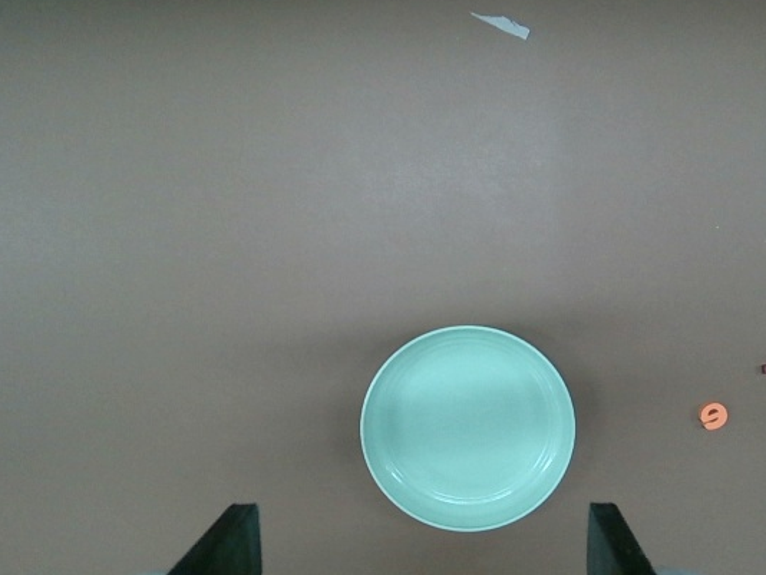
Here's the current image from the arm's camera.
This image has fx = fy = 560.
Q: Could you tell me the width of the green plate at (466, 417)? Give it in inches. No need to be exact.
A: Best guess: 8 inches.
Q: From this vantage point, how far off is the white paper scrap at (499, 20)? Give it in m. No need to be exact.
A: It's about 0.49 meters away.
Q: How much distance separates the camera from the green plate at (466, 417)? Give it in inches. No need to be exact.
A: It's 21 inches away.
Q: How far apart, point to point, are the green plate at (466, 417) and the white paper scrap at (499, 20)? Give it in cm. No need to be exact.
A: Close to 36 centimeters.
